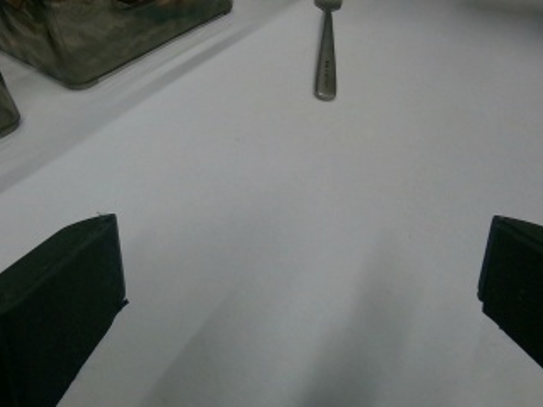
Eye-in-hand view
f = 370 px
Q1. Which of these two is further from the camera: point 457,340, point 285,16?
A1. That's point 285,16.

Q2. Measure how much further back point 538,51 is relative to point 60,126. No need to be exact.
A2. The gap is 0.12 m.

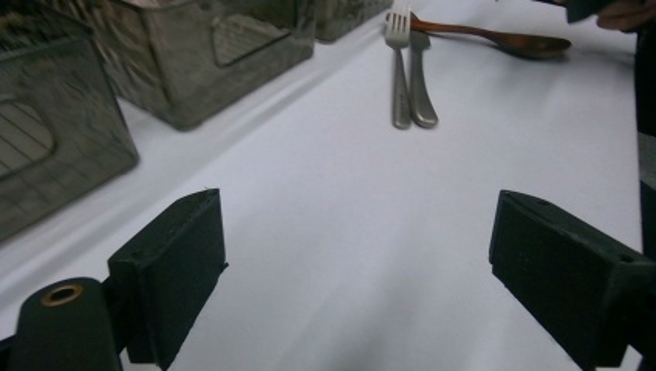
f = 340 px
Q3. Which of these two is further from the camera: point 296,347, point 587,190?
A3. That's point 587,190.

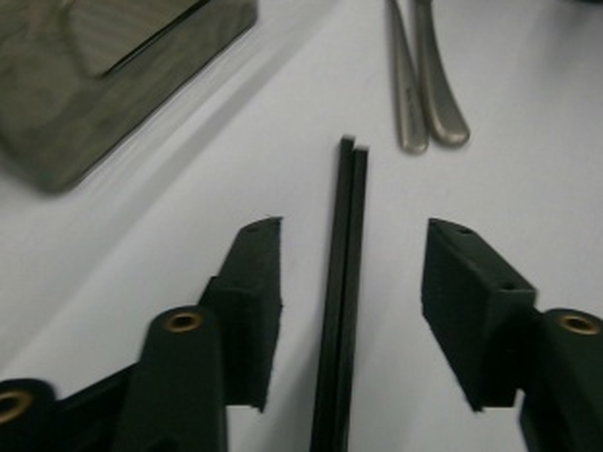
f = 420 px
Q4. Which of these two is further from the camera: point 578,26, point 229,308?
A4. That's point 578,26.

